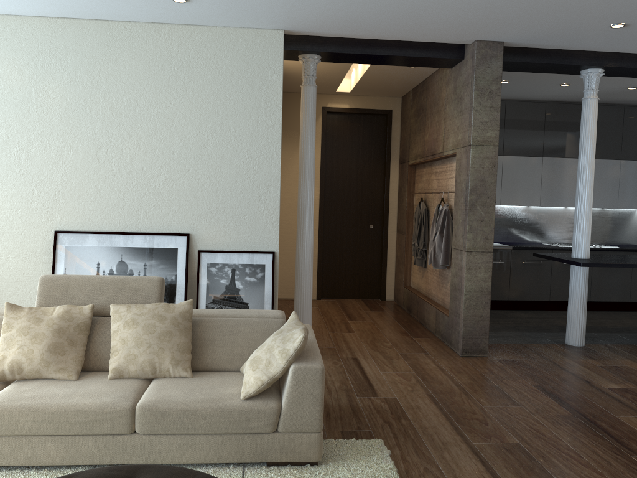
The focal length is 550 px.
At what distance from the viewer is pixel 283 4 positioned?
14.2 feet

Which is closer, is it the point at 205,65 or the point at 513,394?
the point at 513,394

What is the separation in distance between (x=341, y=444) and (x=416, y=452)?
1.47 feet

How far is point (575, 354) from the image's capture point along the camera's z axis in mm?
5545

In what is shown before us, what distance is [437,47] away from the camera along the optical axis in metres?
5.39

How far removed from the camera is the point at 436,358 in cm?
525

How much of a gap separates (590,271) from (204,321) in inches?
245

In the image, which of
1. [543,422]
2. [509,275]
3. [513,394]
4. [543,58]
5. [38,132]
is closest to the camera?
[543,422]

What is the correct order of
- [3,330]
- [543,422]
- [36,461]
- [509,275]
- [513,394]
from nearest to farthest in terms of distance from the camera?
1. [36,461]
2. [3,330]
3. [543,422]
4. [513,394]
5. [509,275]

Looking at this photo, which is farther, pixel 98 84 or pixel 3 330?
pixel 98 84

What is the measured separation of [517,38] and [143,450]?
4.55m

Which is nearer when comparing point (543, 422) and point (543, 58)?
point (543, 422)

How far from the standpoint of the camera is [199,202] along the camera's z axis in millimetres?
5023

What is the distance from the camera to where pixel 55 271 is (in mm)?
4882

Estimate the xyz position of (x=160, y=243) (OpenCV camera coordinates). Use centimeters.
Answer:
(-143, 4, 499)

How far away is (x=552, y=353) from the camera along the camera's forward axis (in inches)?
219

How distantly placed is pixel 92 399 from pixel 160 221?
231cm

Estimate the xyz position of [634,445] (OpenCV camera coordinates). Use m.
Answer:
(1.98, 1.29, 3.45)

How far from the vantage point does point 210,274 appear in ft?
16.5

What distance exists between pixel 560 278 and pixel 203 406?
6269 mm

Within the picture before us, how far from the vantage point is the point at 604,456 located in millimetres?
3290

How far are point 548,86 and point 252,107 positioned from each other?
4.13m

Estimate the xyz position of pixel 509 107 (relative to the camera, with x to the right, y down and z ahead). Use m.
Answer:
(2.74, -1.89, 7.94)
